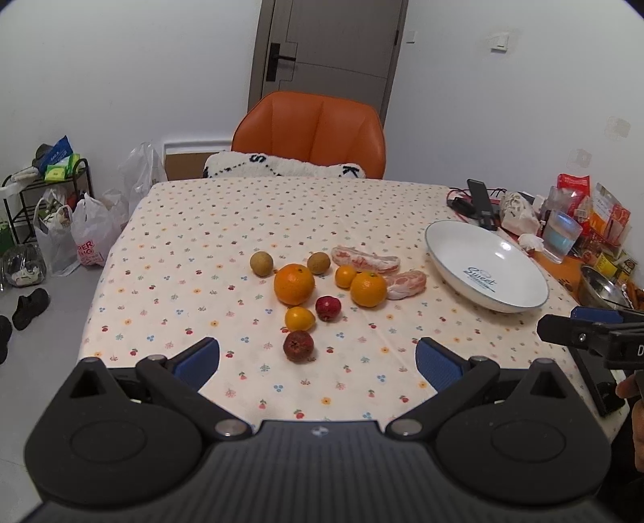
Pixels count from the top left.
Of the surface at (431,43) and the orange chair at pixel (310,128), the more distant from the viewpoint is the surface at (431,43).
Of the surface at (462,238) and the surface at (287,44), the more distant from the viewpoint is the surface at (287,44).
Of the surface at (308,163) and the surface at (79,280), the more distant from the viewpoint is the surface at (79,280).
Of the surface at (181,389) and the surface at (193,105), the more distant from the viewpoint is the surface at (193,105).
